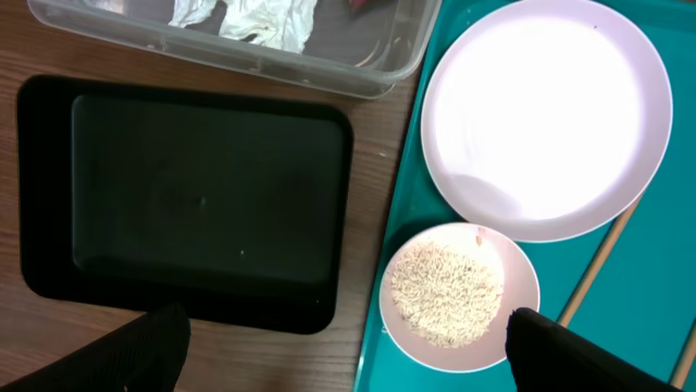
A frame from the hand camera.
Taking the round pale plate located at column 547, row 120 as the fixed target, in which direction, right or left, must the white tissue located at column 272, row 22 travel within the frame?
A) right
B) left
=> A) right
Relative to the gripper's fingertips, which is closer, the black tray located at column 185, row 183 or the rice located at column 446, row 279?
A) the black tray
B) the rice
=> B) the rice
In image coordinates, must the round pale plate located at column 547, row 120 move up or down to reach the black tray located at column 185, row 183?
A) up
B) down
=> B) down
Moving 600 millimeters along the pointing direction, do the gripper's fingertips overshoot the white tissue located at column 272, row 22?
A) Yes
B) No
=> A) Yes
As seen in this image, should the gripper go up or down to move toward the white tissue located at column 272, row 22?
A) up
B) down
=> A) up
